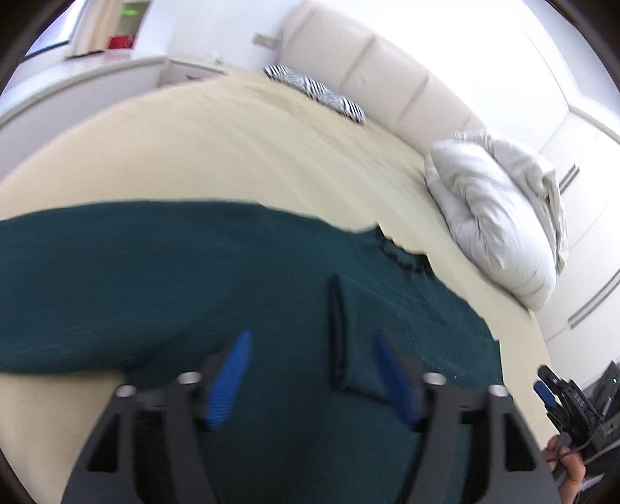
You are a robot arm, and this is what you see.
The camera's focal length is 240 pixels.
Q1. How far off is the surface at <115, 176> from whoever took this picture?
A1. 0.16m

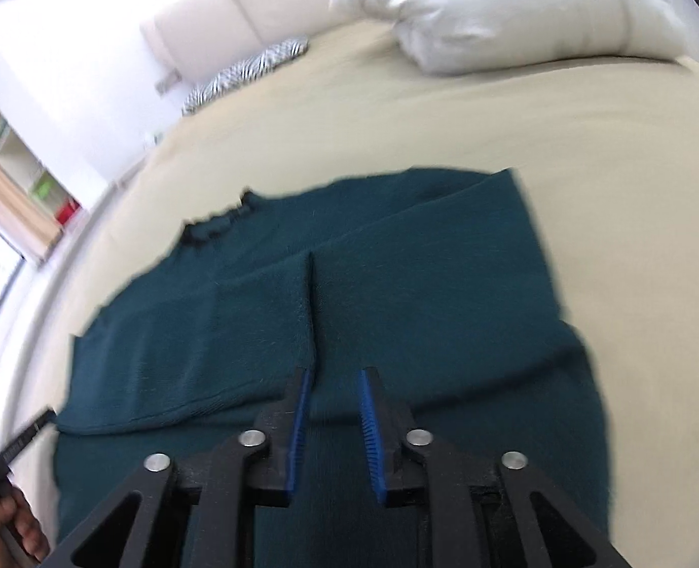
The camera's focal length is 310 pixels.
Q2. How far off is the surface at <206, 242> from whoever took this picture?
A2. 0.32m

